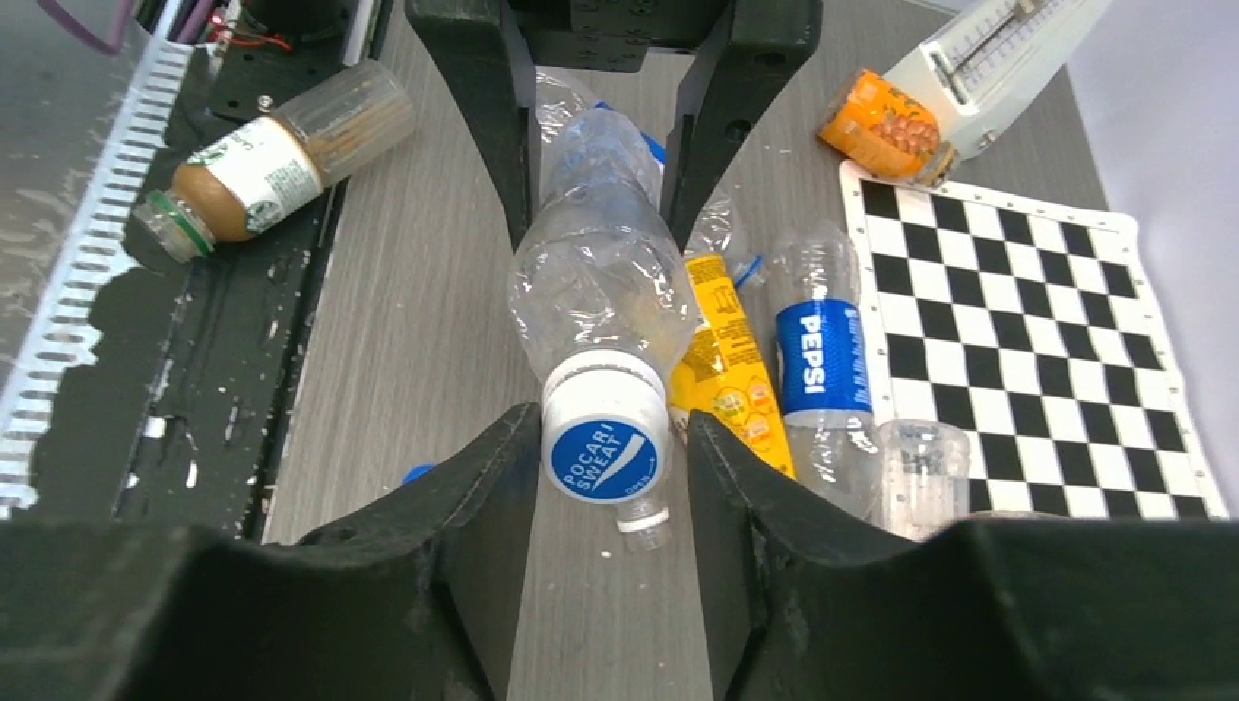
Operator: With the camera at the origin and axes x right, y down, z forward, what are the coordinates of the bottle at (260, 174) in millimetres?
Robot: (-206, -101, 357)
